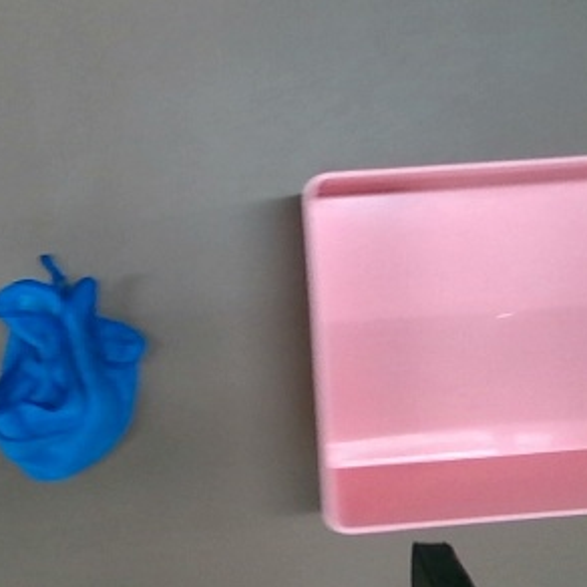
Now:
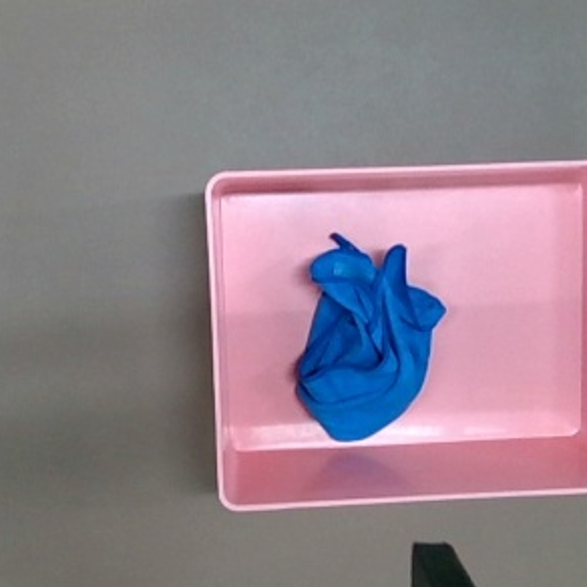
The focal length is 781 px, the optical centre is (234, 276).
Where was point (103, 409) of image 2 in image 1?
[193, 427]
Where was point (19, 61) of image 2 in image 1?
[96, 66]
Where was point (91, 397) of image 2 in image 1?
[180, 415]
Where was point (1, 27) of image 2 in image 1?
[76, 31]
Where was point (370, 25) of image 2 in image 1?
[463, 14]
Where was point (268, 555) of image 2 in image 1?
[369, 577]
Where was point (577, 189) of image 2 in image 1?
out of view
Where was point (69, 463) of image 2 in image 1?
[158, 485]
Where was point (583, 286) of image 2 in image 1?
out of view
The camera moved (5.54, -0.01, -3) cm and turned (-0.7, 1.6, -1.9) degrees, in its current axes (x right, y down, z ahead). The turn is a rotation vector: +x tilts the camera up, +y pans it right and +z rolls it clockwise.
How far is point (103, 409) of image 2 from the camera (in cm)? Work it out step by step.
Same point in image 1: (193, 427)
Lens distortion: small
Without the rotation = (193, 427) rotated by (0.7, -1.6, 1.9) degrees = (166, 416)
Shift in x = 166 - 103 = 63 px
Pixels from centre = 166 - 234 = -68 px
Depth = (focal length * move right - pixels from centre * move ahead) / shift = (781 * 5.54 - (-68) * (-3)) / 63 = (4326.74 - 204) / 63 = 4122.74 / 63 = 65.4 cm
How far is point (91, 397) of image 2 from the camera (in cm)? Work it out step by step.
Same point in image 1: (180, 415)
Lens distortion: small
Without the rotation = (180, 415) rotated by (0.7, -1.6, 1.9) degrees = (154, 403)
Shift in x = 154 - 91 = 63 px
Pixels from centre = 154 - 234 = -80 px
Depth = (focal length * move right - pixels from centre * move ahead) / shift = (781 * 5.54 - (-80) * (-3)) / 63 = (4326.74 - 240) / 63 = 4086.74 / 63 = 64.9 cm
